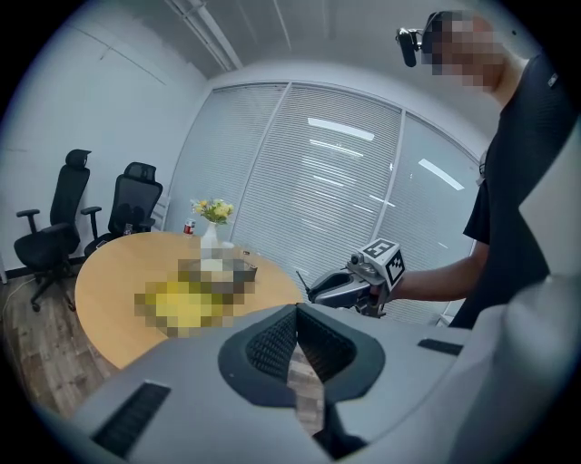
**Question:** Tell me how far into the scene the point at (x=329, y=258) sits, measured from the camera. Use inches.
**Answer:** 39.5

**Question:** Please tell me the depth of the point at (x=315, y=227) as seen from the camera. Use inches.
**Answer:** 40.1

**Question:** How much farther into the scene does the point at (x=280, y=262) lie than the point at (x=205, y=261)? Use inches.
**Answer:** 23.4

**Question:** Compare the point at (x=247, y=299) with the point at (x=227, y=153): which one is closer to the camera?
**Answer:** point at (x=247, y=299)

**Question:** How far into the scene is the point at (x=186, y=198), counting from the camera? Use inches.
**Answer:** 50.8

